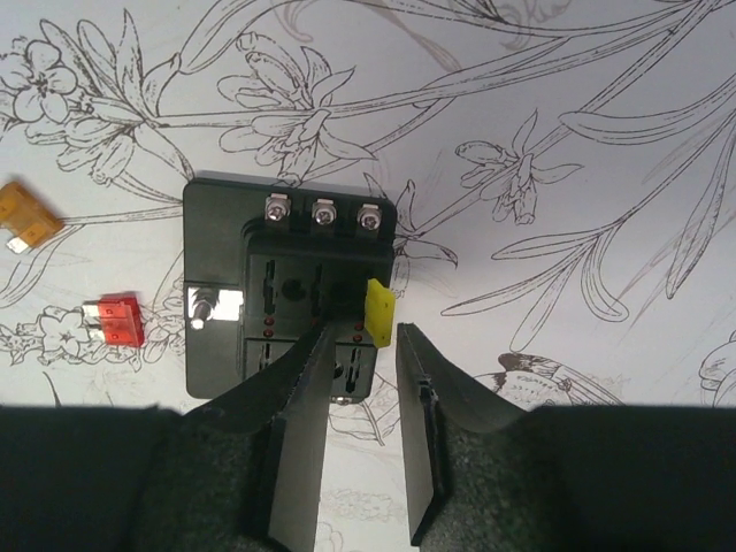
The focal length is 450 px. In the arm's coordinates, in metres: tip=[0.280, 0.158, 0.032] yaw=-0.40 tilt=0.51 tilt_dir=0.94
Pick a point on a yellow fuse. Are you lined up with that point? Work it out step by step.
Yellow fuse: at (380, 298)
Spot straight below the gripper: (352, 325)
Gap right in the picture ≈ 0.008 m
Gap up in the picture ≈ 0.014 m
Picture right, in the arm's axes = (cos(yaw), sin(yaw)) = (cos(-0.40), sin(-0.40)) = (0.921, -0.389)
Picture up, in the arm's axes = (-sin(yaw), cos(yaw)) = (0.389, 0.921)
Move = gap right × picture right + gap up × picture up = 0.008 × (0.921, -0.389) + 0.014 × (0.389, 0.921) = (0.013, 0.010) m
New position = tip + move = (0.280, 0.158) + (0.013, 0.010) = (0.293, 0.168) m
Distance to move = √(0.013² + 0.010²) = 0.016 m
Lined up (within 0.02 m)? 0.016 < 0.02, so yes
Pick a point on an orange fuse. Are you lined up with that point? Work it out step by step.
Orange fuse: at (31, 223)
Spot straight below the gripper: (352, 325)
Gap right in the picture ≈ -0.101 m
Gap up in the picture ≈ 0.036 m
Picture right, in the arm's axes = (cos(yaw), sin(yaw)) = (cos(-0.40), sin(-0.40)) = (0.921, -0.389)
Picture up, in the arm's axes = (-sin(yaw), cos(yaw)) = (0.389, 0.921)
Move = gap right × picture right + gap up × picture up = -0.101 × (0.921, -0.389) + 0.036 × (0.389, 0.921) = (-0.079, 0.072) m
New position = tip + move = (0.280, 0.158) + (-0.079, 0.072) = (0.201, 0.230) m
Distance to move = √((-0.079)² + 0.072²) = 0.107 m
Lined up (within 0.02 m)? 0.107 ≥ 0.02, so no
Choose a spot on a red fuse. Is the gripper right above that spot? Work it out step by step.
Red fuse: at (113, 321)
Spot straight below the gripper: (352, 325)
Gap right in the picture ≈ -0.084 m
Gap up in the picture ≈ -0.001 m
Picture right, in the arm's axes = (cos(yaw), sin(yaw)) = (cos(-0.40), sin(-0.40)) = (0.921, -0.389)
Picture up, in the arm's axes = (-sin(yaw), cos(yaw)) = (0.389, 0.921)
Move = gap right × picture right + gap up × picture up = -0.084 × (0.921, -0.389) + (-0.001) × (0.389, 0.921) = (-0.078, 0.032) m
New position = tip + move = (0.280, 0.158) + (-0.078, 0.032) = (0.202, 0.190) m
Distance to move = √((-0.078)² + 0.032²) = 0.084 m
Lined up (within 0.02 m)? 0.084 ≥ 0.02, so no
